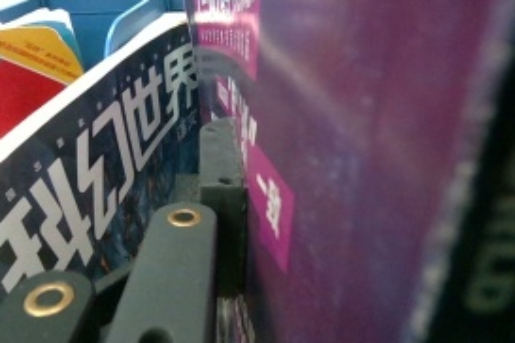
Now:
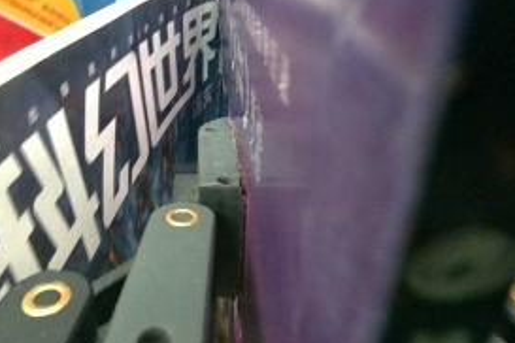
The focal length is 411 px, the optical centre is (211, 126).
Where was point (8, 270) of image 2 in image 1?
[24, 276]
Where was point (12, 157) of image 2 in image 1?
[23, 198]
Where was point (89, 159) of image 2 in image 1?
[81, 190]
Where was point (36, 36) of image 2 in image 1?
[42, 80]
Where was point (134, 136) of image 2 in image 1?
[120, 166]
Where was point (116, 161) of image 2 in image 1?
[104, 188]
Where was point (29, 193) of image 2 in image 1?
[37, 221]
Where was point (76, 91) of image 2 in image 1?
[69, 142]
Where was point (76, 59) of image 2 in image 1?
[67, 119]
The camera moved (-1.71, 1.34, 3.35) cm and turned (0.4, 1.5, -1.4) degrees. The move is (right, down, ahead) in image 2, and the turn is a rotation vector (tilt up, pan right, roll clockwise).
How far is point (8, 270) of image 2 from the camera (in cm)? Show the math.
Match in image 1: (24, 276)
Lens distortion: small
Corrected for the turn = (24, 276) rotated by (-0.4, -1.5, 1.4) degrees = (7, 276)
Parallax in y = 276 - 270 = 6 px, too small to triangulate
Depth by eye ≈ 7.5 cm
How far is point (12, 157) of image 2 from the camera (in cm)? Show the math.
Match in image 1: (23, 198)
Lens distortion: small
Corrected for the turn = (23, 198) rotated by (-0.4, -1.5, 1.4) degrees = (8, 197)
Parallax in y = 197 - 157 = 40 px
Pixels from centre = 197 - 126 = 71 px
Depth = (focal length · move down - pixels from centre · move ahead) / parallax = (411 · 1.34 - 71 · 3.35) / 40 = (550.74 - 237.85) / 40 = 312.89 / 40 = 7.8 cm
